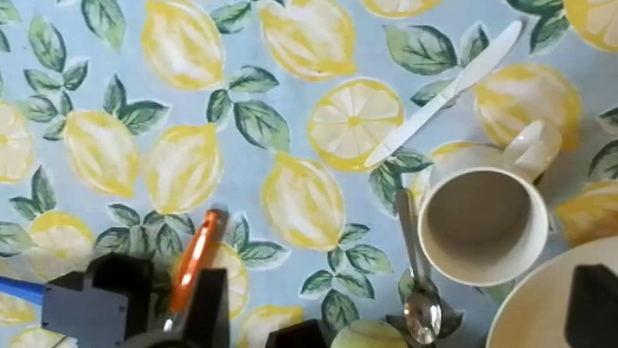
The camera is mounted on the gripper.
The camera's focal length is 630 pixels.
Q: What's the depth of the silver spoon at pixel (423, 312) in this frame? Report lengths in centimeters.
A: 52.2cm
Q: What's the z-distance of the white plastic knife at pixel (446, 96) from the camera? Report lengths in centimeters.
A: 50.1cm
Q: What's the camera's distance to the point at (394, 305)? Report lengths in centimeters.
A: 54.2cm
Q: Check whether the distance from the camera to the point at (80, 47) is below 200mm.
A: no
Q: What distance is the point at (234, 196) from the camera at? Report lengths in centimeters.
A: 55.2cm
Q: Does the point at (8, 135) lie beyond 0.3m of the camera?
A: yes
